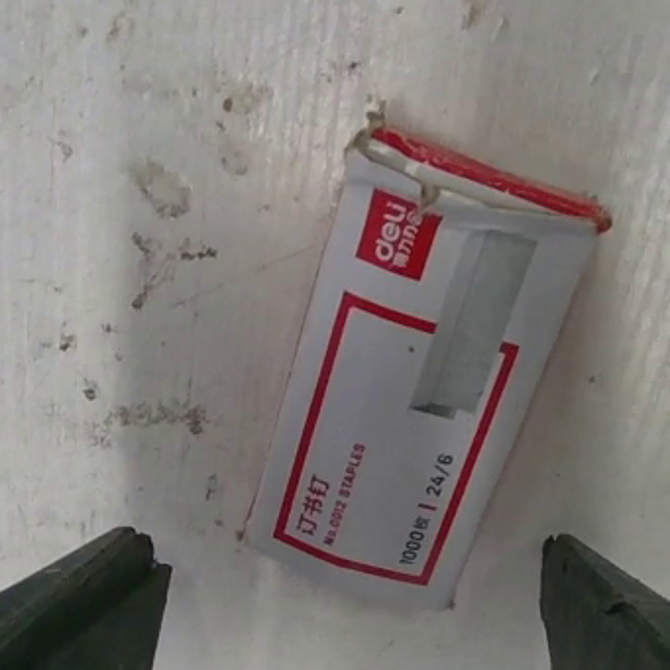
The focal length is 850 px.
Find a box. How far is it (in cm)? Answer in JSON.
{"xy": [456, 254], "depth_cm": 11.6}
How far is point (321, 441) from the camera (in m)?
0.13
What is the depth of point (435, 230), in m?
0.12
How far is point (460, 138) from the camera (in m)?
0.13
